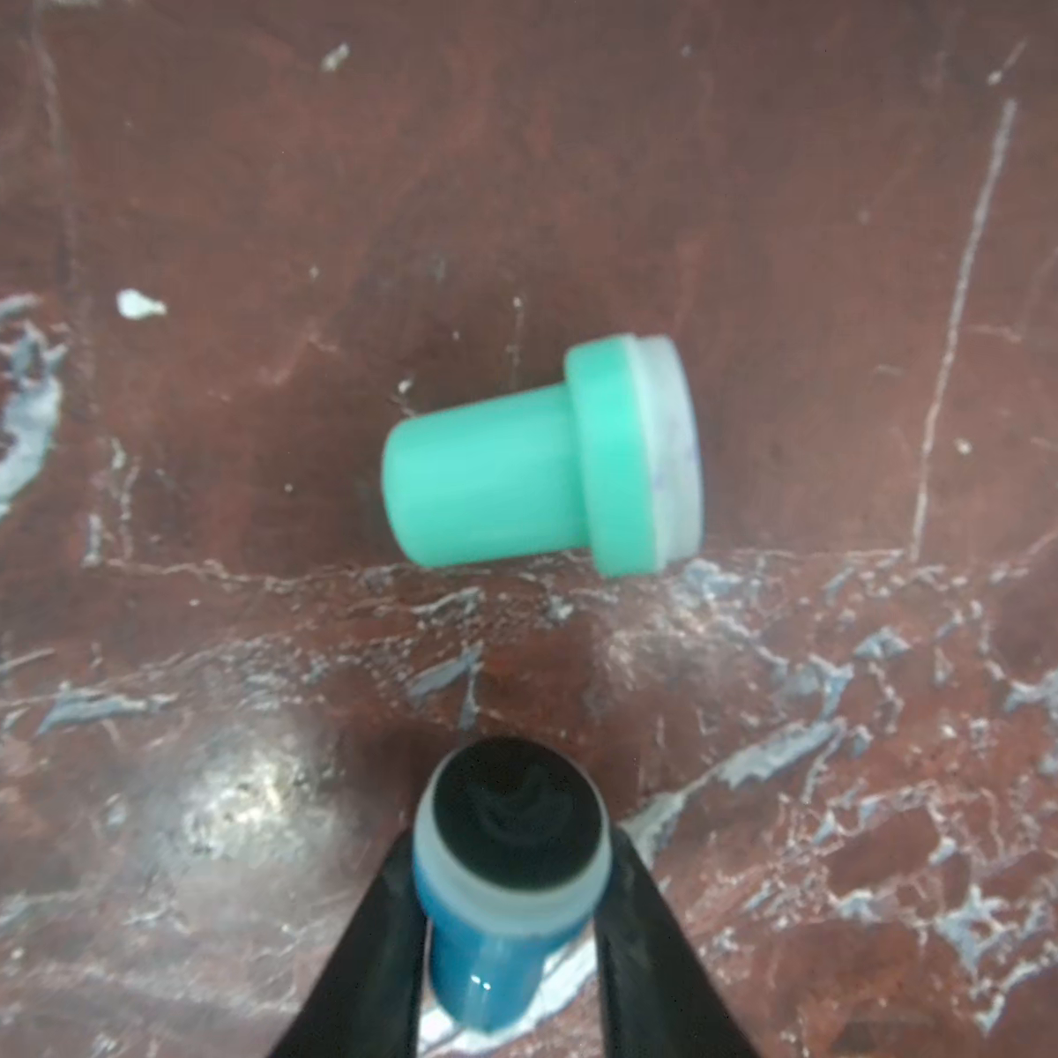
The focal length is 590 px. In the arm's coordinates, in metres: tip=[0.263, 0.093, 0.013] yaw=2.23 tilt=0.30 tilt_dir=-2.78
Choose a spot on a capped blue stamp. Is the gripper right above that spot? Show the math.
Capped blue stamp: at (492, 971)
Spot straight below the gripper: (512, 858)
Offset right in the image ~ -0.004 m
Offset up in the image ~ 0.001 m
Image right, in the arm's axes = (cos(yaw), sin(yaw)) = (cos(2.23), sin(2.23)) = (-0.612, 0.790)
Image up, in the arm's axes = (-sin(yaw), cos(yaw)) = (-0.790, -0.612)
Move = offset right * image right + offset up * image up = -0.004 * (-0.612, 0.790) + 0.001 * (-0.790, -0.612) = (0.002, -0.004) m
New position = tip + move = (0.263, 0.093) + (0.002, -0.004) = (0.265, 0.089) m
Length of the move = sqrt(0.002**2 + (-0.004)**2) = 0.004 m
Lined up (within 0.02 m)? 0.004 < 0.02, so yes
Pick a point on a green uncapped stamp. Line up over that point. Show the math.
Green uncapped stamp: at (539, 458)
Spot straight below the gripper: (512, 858)
Offset right in the image ~ 0.001 m
Offset up in the image ~ 0.061 m
Image right, in the arm's axes = (cos(yaw), sin(yaw)) = (cos(2.23), sin(2.23)) = (-0.612, 0.790)
Image up, in the arm's axes = (-sin(yaw), cos(yaw)) = (-0.790, -0.612)
Move = offset right * image right + offset up * image up = 0.001 * (-0.612, 0.790) + 0.061 * (-0.790, -0.612) = (-0.049, -0.037) m
New position = tip + move = (0.263, 0.093) + (-0.049, -0.037) = (0.214, 0.056) m
Length of the move = sqrt((-0.049)**2 + (-0.037)**2) = 0.061 m
Lined up before moving (within 0.02 m)? 0.061 >= 0.02, so no
